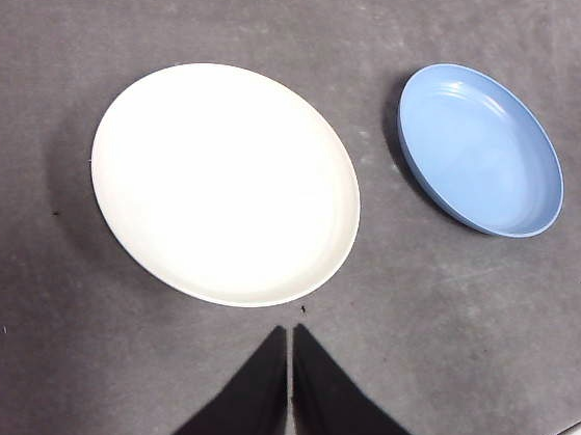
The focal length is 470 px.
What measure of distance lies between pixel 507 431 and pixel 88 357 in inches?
12.76

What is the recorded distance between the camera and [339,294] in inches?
14.80

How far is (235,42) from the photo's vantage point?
44.7 cm

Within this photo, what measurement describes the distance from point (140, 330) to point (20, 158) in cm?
14.4

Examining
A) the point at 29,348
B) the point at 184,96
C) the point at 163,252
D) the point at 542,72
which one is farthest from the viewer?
the point at 542,72

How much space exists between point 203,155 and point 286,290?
0.13 metres

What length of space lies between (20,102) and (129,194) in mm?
103

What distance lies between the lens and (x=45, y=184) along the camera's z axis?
322 mm

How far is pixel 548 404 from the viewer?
407mm

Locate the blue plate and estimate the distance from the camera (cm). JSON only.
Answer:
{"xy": [480, 147], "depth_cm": 51.7}

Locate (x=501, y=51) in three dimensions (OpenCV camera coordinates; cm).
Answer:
(27.7, -21.8, 62.7)

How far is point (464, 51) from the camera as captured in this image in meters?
0.59

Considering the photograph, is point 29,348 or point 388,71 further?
point 388,71

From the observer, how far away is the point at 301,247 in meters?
0.37

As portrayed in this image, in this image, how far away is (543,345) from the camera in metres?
0.43

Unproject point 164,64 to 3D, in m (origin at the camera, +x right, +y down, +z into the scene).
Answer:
(-0.107, -0.130, 0.405)

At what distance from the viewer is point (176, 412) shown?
0.956ft

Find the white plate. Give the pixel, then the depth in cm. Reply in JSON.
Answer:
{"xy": [223, 183], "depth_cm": 37.6}

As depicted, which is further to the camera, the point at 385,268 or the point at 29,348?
the point at 385,268
